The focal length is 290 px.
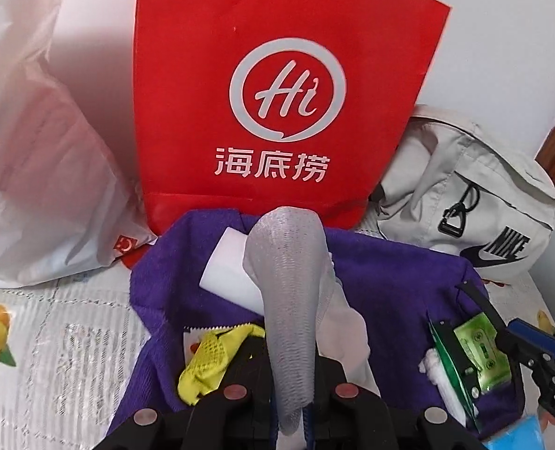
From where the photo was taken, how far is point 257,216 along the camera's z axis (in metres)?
0.266

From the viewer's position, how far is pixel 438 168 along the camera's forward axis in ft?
0.863

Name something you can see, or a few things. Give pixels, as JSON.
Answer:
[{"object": "grey mesh pouch", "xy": [288, 311]}]

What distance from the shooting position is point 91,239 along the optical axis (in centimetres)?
20.6

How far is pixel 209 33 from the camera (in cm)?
15.6

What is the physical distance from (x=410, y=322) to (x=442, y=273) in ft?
0.269

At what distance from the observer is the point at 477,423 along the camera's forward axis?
160 mm

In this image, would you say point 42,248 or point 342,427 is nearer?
point 342,427

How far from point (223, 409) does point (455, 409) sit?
0.739ft

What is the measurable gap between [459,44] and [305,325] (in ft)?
1.367

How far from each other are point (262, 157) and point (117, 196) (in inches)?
5.26

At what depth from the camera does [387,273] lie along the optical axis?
29.1 cm

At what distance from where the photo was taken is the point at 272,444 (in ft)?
0.191

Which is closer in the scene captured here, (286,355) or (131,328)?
(286,355)

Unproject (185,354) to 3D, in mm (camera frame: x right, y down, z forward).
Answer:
(-65, 88, 178)

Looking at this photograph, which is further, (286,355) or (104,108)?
(104,108)

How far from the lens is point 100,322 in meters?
0.195

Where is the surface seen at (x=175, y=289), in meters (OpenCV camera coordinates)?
(-0.074, 0.045, 0.196)
